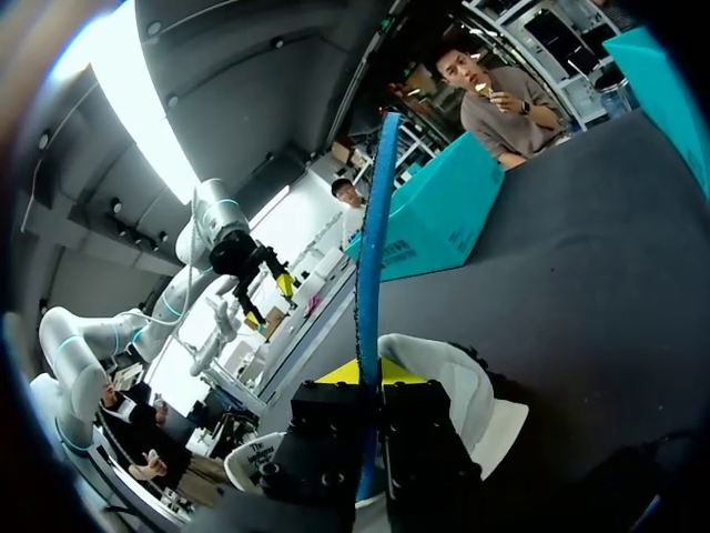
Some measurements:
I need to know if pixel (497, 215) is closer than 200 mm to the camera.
No
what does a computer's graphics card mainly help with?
drawing images on the screen
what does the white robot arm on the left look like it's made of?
metal or hard plastic
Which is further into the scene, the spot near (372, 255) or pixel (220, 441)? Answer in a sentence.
The farther one is pixel (220, 441).
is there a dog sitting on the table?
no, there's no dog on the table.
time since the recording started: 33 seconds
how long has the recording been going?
33 seconds
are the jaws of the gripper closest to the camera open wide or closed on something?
they're closed on a thin blue strip.
